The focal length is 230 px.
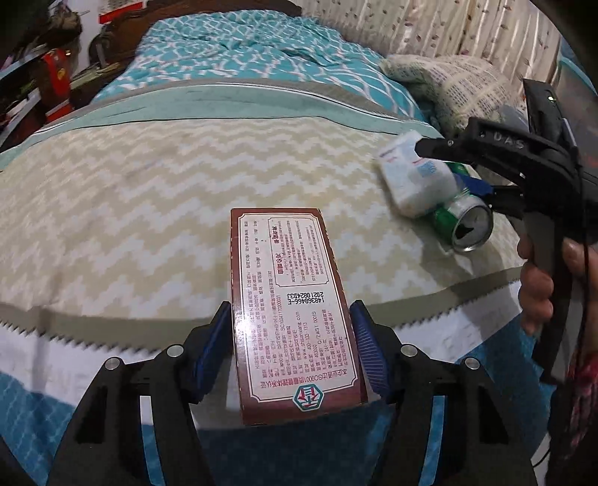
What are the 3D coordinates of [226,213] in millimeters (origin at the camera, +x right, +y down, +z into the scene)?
(-51, -29, 169)

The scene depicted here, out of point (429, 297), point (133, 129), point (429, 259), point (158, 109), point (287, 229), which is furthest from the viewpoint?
point (158, 109)

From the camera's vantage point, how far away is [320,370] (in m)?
0.090

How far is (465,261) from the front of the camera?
0.192m

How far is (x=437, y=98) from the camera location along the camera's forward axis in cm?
43.8

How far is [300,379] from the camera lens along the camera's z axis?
0.087m

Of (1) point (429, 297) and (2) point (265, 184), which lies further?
(2) point (265, 184)

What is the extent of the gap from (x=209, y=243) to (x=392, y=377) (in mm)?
136

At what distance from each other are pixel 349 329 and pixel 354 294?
49mm

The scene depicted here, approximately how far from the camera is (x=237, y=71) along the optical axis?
468mm

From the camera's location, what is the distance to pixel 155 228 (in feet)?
0.488

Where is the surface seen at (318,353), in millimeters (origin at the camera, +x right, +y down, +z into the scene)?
(11, 45, 95)

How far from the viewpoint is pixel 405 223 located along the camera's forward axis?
0.666 ft

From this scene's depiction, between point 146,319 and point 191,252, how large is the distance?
5.5 centimetres

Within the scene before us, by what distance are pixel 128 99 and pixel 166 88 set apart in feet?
0.241

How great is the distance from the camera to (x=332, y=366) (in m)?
0.092

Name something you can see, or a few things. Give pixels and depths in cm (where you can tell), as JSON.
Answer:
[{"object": "teal diamond-pattern quilt", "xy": [239, 49]}, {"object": "brown-edged box", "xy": [295, 314], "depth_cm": 10.6}, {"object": "bed", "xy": [149, 209], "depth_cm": 15.7}]

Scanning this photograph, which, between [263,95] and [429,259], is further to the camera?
[263,95]
